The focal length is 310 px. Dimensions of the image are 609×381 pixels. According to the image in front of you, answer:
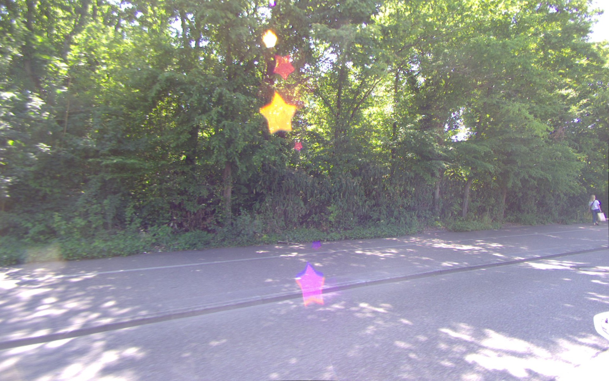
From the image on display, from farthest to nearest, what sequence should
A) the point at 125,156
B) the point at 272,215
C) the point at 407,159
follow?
the point at 407,159, the point at 272,215, the point at 125,156

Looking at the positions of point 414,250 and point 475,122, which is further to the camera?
point 475,122

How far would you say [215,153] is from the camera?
8504mm

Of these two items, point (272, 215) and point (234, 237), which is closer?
point (234, 237)

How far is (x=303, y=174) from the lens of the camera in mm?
10704

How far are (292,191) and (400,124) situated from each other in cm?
567

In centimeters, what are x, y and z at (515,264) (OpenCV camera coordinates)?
(479, 157, 715)

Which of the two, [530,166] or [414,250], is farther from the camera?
[530,166]

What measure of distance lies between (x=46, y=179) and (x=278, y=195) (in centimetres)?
641

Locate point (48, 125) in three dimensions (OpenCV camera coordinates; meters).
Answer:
(-6.65, -1.66, 8.03)

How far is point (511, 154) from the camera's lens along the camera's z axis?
14925 mm

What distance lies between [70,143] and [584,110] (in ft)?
78.2

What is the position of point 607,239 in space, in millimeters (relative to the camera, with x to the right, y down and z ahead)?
(10546, 1591, 10966)

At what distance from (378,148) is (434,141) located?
113 inches

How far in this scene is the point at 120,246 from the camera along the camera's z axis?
7.35m

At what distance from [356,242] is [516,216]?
1193 centimetres

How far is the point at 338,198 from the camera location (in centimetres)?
1079

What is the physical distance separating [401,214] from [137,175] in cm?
989

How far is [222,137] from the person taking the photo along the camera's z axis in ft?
26.1

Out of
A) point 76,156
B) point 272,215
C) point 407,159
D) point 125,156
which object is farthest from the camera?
point 407,159

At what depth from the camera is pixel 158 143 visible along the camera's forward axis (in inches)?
390

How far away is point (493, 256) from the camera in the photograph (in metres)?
7.81

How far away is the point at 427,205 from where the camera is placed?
15158 mm
